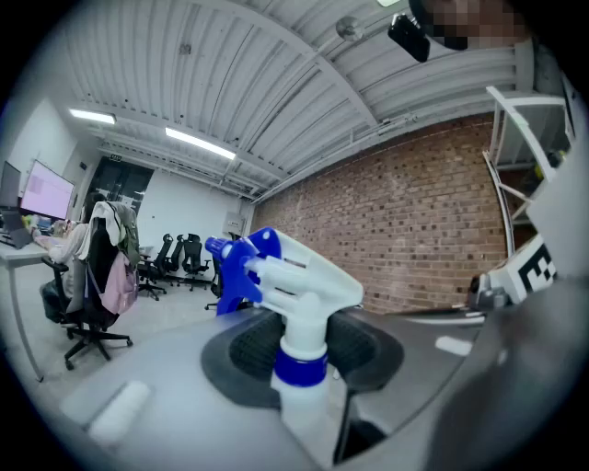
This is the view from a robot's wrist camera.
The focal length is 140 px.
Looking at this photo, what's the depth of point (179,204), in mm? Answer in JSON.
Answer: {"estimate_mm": 2742}
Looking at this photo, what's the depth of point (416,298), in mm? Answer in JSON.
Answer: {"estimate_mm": 815}
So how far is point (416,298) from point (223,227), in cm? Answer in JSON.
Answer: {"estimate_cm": 388.3}
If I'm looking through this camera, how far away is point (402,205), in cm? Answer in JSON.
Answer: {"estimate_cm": 106.0}
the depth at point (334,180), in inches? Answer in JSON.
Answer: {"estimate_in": 70.4}
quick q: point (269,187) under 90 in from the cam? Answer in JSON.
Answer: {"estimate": false}
